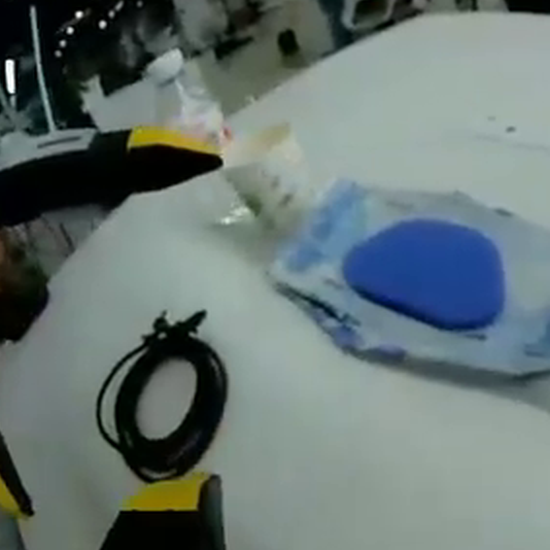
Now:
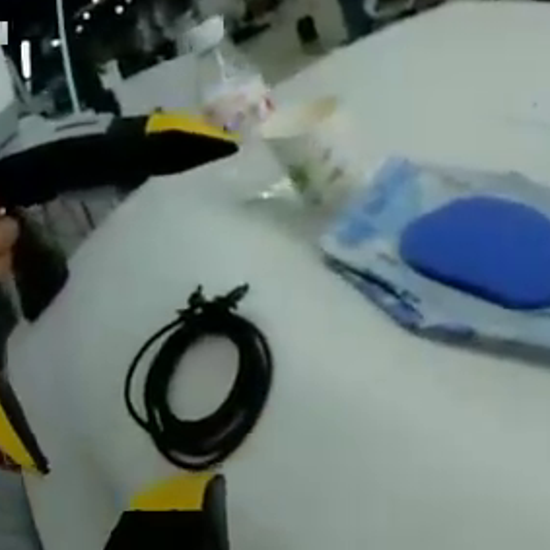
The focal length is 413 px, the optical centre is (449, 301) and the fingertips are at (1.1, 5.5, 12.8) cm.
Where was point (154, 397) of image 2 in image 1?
[124, 417]
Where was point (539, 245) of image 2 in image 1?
[475, 266]
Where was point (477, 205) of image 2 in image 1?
[419, 227]
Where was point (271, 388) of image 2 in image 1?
[226, 408]
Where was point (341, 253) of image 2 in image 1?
[289, 279]
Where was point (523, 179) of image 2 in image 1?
[466, 199]
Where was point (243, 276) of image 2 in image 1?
[202, 302]
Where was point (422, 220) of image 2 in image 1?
[367, 244]
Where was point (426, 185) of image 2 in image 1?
[372, 208]
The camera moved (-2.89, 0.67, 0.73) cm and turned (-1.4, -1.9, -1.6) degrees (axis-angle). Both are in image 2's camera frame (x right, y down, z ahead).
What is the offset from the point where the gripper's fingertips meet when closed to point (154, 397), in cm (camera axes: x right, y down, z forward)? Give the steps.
Same point in image 1: (124, 417)
Lens distortion: too large to triangulate
Estimated depth ≈ 21.7 cm
Right of the camera ≈ -19.5 cm
Down from the camera ≈ 6.4 cm
From the fingertips = (right, down, depth) − fingertips = (-19.5, 6.4, 21.7) − (1.1, 5.5, 12.8) = (-20.6, 0.9, 8.9) cm
Between the fingers? no
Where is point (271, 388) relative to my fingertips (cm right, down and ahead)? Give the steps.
Same point in image 1: (226, 408)
Lens distortion: too large to triangulate
Estimated depth ≈ 22.0 cm
Right of the camera ≈ -10.3 cm
Down from the camera ≈ 5.1 cm
From the fingertips = (right, down, depth) − fingertips = (-10.3, 5.1, 22.0) − (1.1, 5.5, 12.8) = (-11.4, -0.4, 9.2) cm
Between the fingers? no
